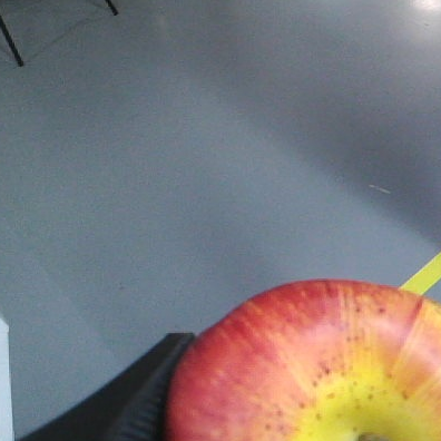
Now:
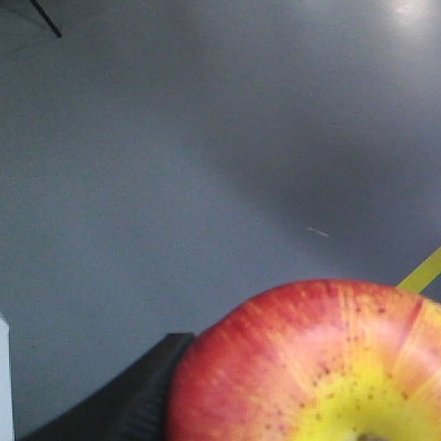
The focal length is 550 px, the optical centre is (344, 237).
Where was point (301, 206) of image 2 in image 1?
[362, 165]
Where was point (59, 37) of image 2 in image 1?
[116, 14]
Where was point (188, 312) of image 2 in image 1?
[266, 257]
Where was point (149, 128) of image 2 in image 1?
[211, 97]
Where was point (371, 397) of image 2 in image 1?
moved
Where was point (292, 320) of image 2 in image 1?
moved
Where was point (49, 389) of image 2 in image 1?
[144, 323]
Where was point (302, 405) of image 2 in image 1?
moved
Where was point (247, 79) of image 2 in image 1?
[300, 52]
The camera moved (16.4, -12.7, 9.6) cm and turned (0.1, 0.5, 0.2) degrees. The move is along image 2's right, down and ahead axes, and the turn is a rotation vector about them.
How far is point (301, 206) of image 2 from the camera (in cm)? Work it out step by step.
In image 1: (362, 165)
Lens distortion: small
Without the rotation = (362, 165) rotated by (-0.1, -0.5, -0.2) degrees = (357, 166)
Parallax in x = 357 - 301 = 56 px
Pixels from centre = 357 - 344 = 13 px
Depth = (focal length * move right - pixels from centre * move ahead) / parallax = (550 * 16.4 - 13 * 9.6) / 56 = (9020 - 124.8) / 56 = 8895.2 / 56 = 158.8 cm
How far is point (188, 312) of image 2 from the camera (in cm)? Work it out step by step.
In image 1: (266, 257)
Lens distortion: small
Without the rotation = (266, 257) rotated by (-0.1, -0.5, -0.2) degrees = (261, 258)
Parallax in x = 261 - 188 = 73 px
Pixels from centre = 261 - 344 = -83 px
Depth = (focal length * move right - pixels from centre * move ahead) / parallax = (550 * 16.4 - (-83) * 9.6) / 73 = (9020 - (-796.8)) / 73 = 9816.8 / 73 = 134.5 cm
